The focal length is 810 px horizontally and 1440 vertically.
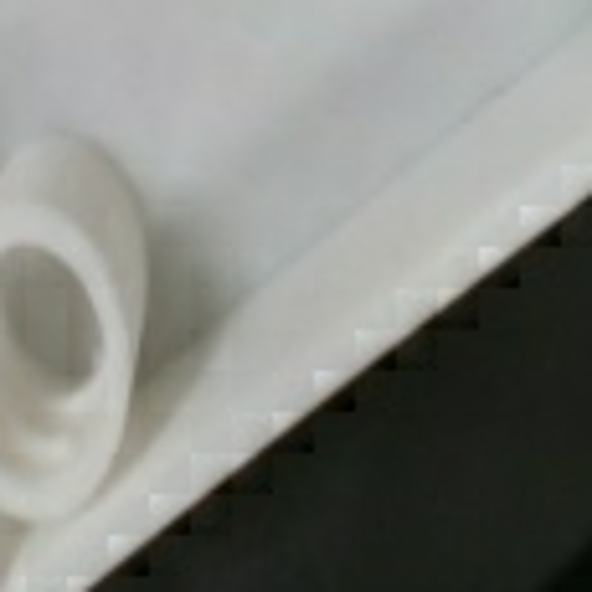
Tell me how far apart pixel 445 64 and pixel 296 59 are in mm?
29

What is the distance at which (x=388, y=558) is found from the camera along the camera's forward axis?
0.579ft

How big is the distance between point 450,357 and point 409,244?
1.16 inches

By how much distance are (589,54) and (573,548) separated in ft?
0.209

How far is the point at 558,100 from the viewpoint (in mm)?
145

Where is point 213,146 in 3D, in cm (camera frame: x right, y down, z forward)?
(-1.6, -1.6, 15.5)

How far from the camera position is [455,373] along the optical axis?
6.63 inches

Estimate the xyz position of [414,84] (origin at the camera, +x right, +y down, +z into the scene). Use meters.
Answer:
(0.023, -0.023, 0.155)

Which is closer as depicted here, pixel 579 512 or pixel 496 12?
pixel 496 12

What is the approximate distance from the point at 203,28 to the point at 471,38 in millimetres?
51

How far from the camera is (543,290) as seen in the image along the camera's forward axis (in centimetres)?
16.6

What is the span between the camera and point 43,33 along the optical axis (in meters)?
0.149

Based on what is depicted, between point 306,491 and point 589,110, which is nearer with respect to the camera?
point 589,110

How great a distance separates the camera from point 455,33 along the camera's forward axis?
15.4 centimetres

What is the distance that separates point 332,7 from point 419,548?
0.225ft

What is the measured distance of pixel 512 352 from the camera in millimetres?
168

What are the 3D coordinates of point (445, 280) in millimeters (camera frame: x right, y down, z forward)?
(25, -1, 137)

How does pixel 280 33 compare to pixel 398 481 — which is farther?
pixel 398 481

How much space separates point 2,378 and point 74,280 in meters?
0.017

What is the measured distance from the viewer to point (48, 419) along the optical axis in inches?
5.98

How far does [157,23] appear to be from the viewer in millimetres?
150
